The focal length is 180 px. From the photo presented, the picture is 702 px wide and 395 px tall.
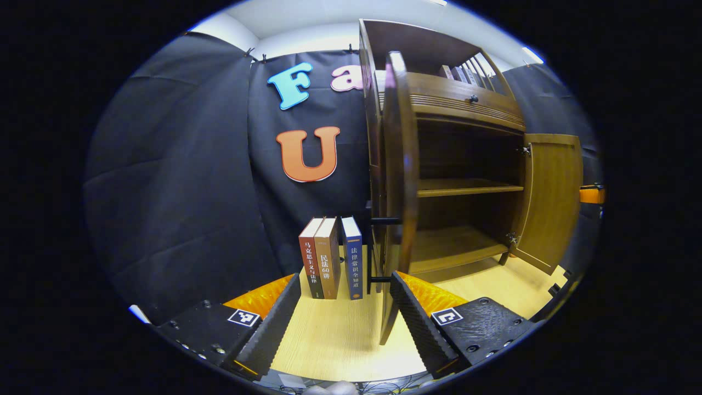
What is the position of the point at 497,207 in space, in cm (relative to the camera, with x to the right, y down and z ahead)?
(64.2, 3.5, 55.5)

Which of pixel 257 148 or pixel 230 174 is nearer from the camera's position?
pixel 230 174

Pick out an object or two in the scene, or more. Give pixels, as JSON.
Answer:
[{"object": "pale wooden floor", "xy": [339, 345]}]

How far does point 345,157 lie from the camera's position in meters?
0.80

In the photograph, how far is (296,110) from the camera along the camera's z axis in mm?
733

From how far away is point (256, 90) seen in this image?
0.66 m

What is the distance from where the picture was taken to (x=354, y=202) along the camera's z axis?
0.85 metres

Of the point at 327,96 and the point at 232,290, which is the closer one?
the point at 232,290

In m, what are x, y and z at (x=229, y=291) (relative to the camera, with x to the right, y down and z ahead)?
(-0.499, 0.430, 0.515)

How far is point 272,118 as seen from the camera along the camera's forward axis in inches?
28.84

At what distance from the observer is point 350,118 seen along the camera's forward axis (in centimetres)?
75.3

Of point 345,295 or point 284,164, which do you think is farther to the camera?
point 284,164

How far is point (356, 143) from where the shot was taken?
0.78 metres

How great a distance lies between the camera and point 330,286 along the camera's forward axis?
1.519ft

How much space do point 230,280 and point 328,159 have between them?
0.76 m

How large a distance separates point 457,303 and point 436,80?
51.4 centimetres

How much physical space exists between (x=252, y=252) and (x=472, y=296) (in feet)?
2.92

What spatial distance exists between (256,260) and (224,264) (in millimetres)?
192
